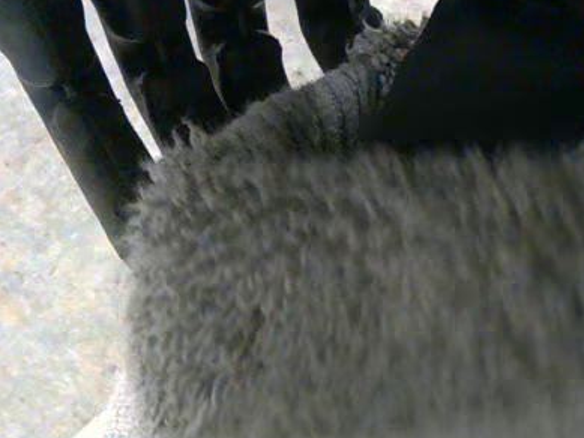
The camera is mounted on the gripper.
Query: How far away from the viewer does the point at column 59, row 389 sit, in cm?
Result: 62.5 cm.
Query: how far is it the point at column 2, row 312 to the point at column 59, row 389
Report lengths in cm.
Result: 10.0 cm.
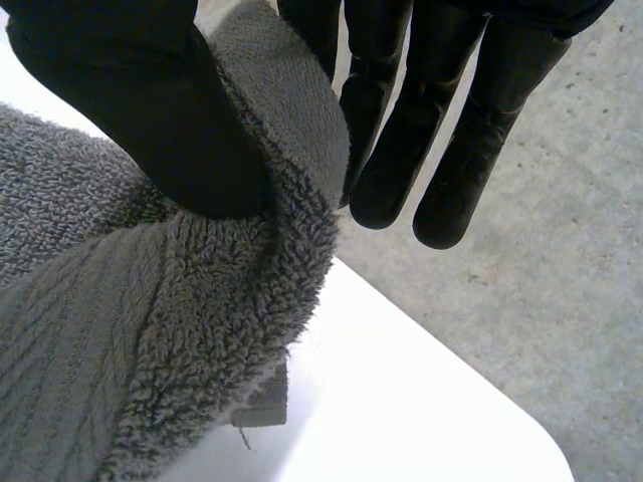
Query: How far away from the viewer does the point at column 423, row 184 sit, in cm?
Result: 56.0 cm.
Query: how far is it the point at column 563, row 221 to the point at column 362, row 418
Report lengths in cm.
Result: 37.2 cm.
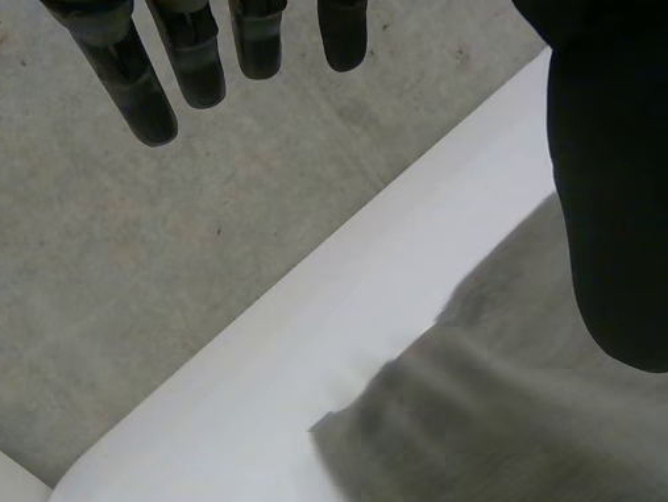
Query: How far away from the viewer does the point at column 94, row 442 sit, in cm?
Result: 65.0 cm.
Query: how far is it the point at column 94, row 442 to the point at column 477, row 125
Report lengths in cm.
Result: 63.0 cm.
